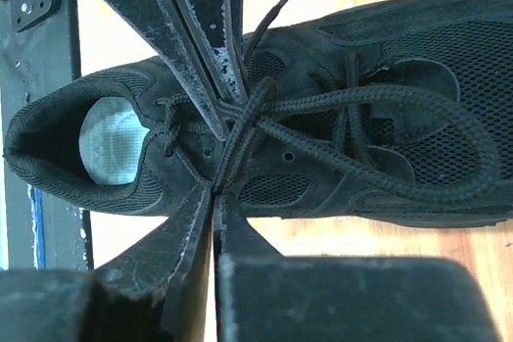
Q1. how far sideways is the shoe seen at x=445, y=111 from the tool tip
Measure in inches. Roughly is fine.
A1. right 3 inches

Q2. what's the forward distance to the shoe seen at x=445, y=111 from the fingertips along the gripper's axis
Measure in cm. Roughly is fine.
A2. 1 centimeter

